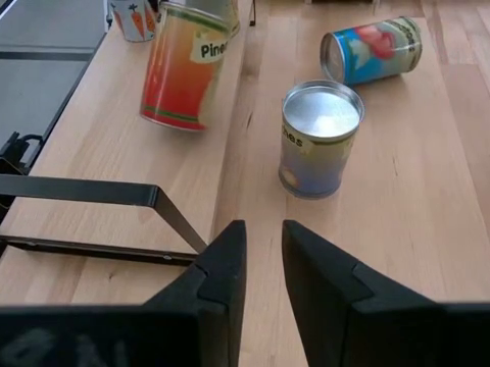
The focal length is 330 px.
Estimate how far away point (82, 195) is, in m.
0.15
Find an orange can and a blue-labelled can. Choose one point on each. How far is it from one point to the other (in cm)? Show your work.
Orange can: pixel (192, 34), depth ≈ 27.0 cm
Blue-labelled can: pixel (322, 103), depth ≈ 28.4 cm
Offset in the image plane ≈ 12.2 cm
Depth offset = 28.4 - 27.0 = 1.4 cm
Straight-line distance = √(offset in the image plane² + depth offset²) = √(12.2² + 1.4²) = 12.3 cm
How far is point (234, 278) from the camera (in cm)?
6.8
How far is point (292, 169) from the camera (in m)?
0.32
